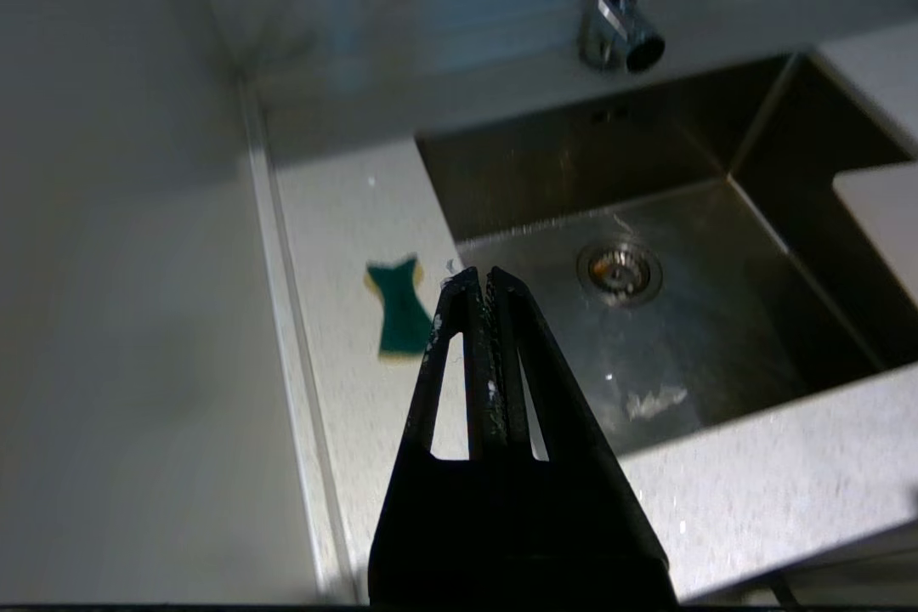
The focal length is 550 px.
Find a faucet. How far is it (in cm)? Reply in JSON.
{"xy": [622, 41], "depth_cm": 60.6}
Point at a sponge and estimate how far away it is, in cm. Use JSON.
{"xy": [406, 321], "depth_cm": 48.3}
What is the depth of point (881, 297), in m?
0.65
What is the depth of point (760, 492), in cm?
40.5
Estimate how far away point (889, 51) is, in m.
0.67
